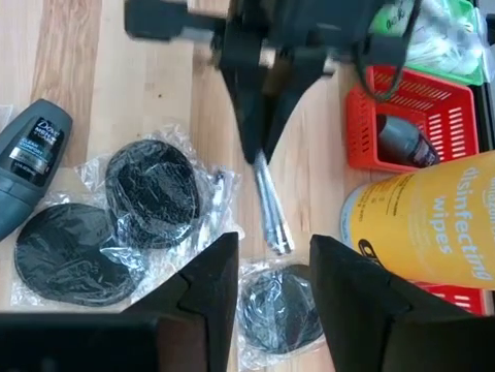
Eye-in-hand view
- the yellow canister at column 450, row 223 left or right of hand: right
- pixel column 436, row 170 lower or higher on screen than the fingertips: higher
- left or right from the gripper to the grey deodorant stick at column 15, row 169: left
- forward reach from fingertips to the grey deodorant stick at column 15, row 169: 4.8 inches
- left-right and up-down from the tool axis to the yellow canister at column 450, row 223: right: 5.4 inches / down: 2.1 inches
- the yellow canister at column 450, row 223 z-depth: 9.4 inches
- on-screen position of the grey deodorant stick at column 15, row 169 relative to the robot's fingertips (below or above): above
